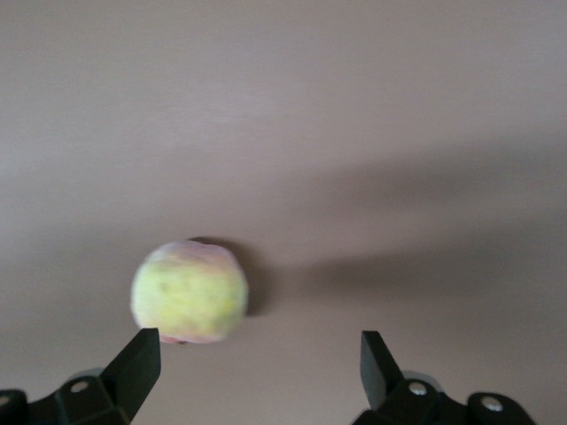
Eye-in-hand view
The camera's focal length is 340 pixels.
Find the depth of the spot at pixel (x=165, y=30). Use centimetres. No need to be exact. It's 25 cm away.
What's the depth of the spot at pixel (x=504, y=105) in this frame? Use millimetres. It's 227 mm away.
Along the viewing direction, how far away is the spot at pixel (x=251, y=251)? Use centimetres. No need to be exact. Estimated at 27 cm.
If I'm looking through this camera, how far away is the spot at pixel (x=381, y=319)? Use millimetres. I'd estimate 269 mm.
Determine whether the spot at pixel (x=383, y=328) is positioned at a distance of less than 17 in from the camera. Yes
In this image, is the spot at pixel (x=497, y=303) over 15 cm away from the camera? Yes
